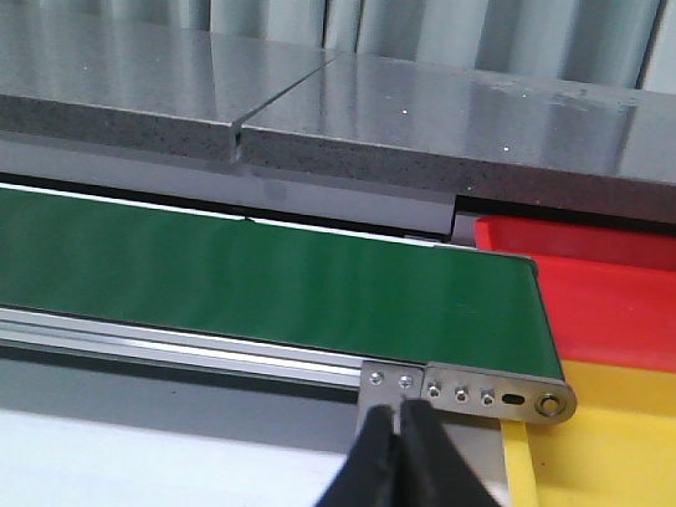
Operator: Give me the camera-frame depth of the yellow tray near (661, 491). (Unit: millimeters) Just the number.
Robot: 353
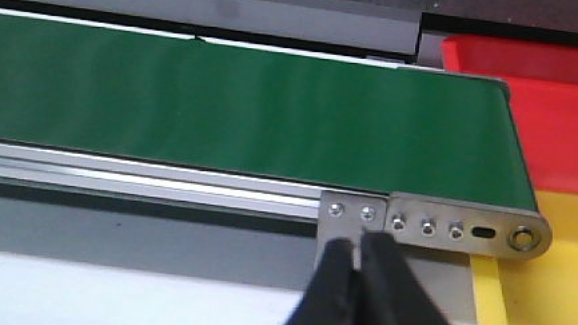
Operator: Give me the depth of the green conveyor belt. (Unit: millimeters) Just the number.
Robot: 383
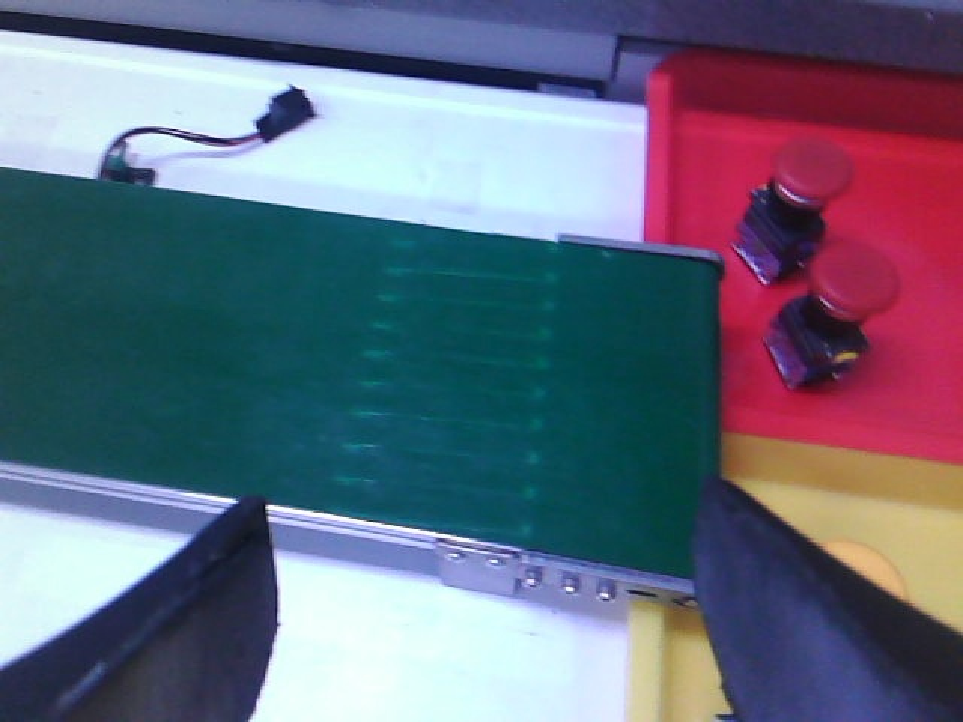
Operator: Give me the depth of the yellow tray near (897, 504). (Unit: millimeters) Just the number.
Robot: 362
